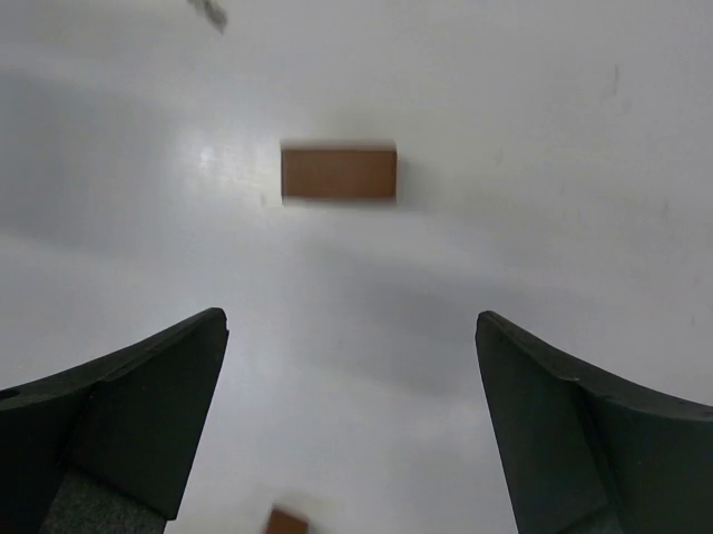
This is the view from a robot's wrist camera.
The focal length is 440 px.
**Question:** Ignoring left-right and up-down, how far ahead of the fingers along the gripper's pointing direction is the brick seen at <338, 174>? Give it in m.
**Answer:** 0.097 meters

